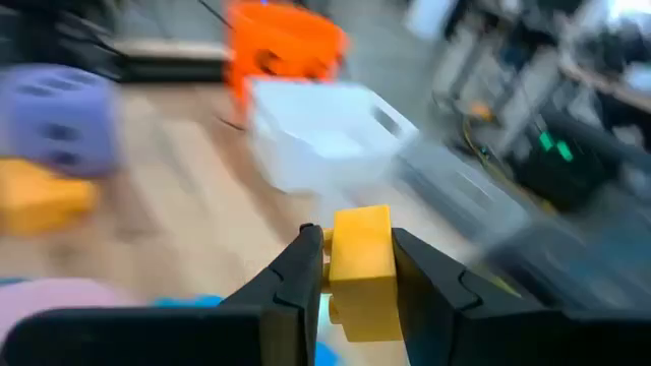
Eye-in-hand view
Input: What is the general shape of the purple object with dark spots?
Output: Roughly a cube
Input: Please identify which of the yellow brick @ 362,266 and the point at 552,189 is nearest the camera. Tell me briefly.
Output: The yellow brick @ 362,266, it seems.
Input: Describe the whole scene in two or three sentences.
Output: A black gripper holds a yellow block above a light wooden surface. A purple spotted cube and a yellow-orange block sit to the left, with a white container and a bright orange object further back. The background is blurred, with cluttered equipment and small green lights on the right.
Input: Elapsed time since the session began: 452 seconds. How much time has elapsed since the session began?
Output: 452 seconds
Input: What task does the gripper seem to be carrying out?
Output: Picking up a toy block
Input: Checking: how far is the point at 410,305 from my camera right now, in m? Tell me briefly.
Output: It's 0.08 meters away.
